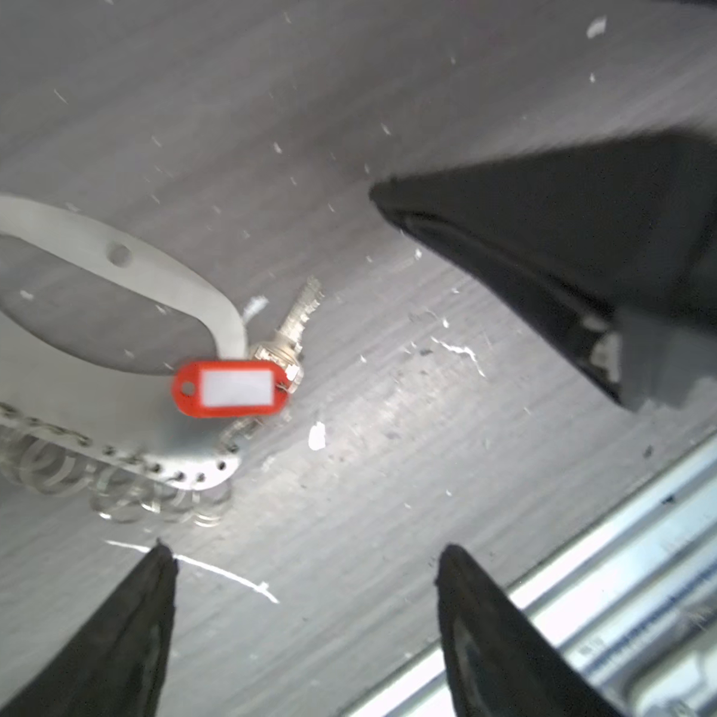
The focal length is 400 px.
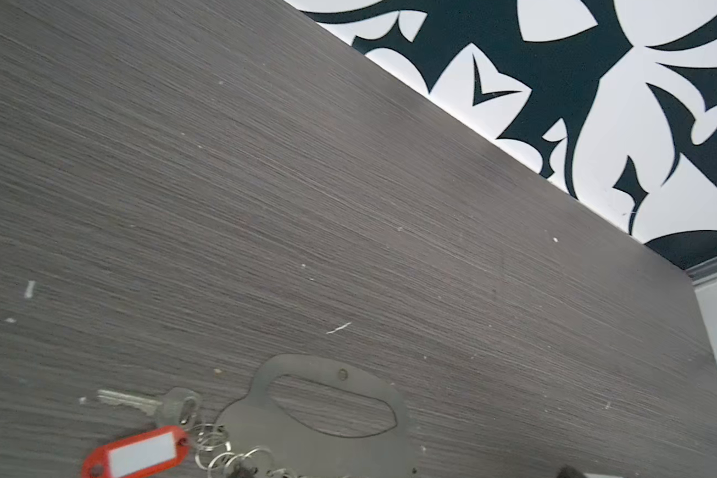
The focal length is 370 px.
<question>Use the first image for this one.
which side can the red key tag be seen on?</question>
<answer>Left</answer>
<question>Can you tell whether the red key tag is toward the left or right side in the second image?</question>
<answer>Left</answer>
